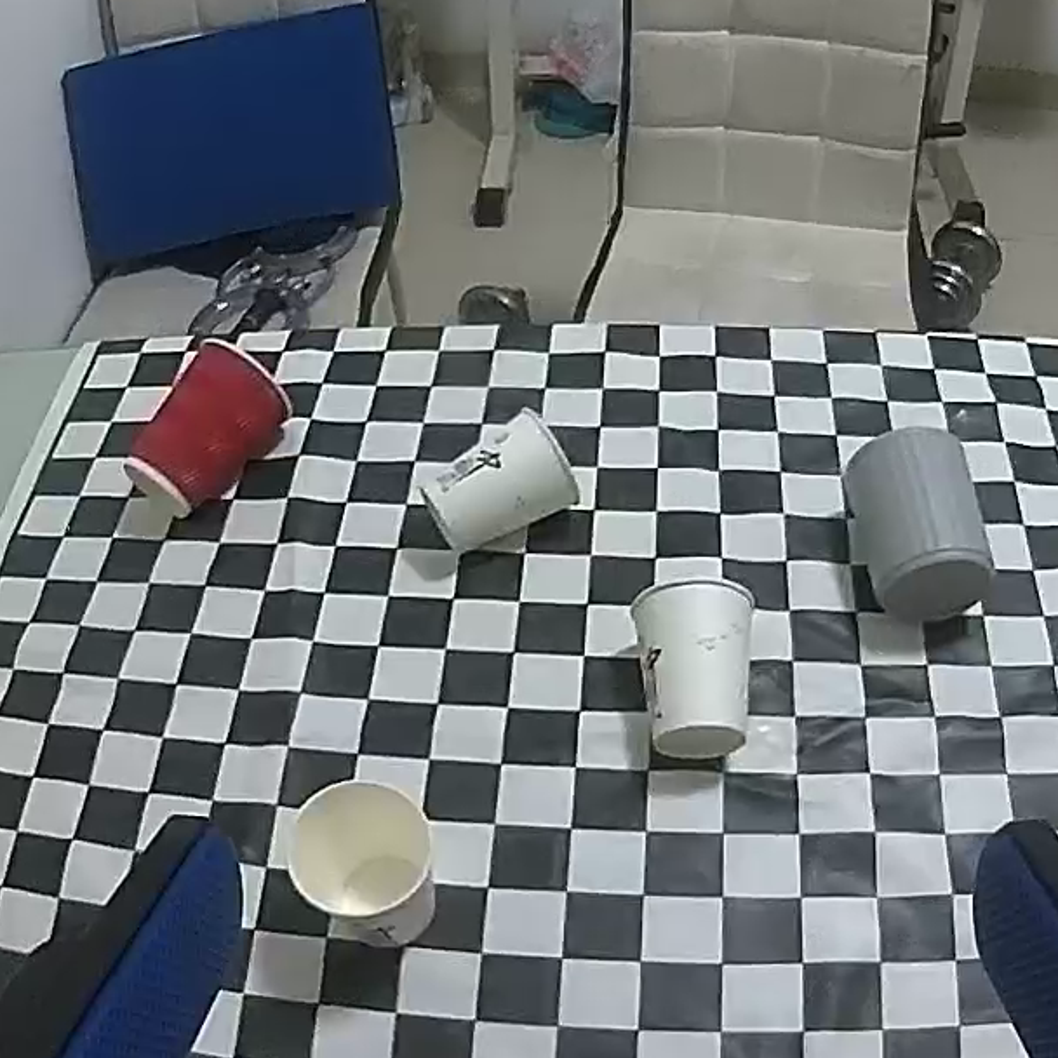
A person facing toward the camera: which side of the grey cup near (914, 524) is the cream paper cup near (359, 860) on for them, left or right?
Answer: Right.
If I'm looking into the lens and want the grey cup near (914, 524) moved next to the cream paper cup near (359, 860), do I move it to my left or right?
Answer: Right.
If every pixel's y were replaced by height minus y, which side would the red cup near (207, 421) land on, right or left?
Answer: Left.
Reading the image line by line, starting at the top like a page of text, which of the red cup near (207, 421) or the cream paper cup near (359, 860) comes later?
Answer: The cream paper cup.
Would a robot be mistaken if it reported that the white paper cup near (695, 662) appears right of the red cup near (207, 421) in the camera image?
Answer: No.
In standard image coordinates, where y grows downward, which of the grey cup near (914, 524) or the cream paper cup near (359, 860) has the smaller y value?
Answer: The grey cup.
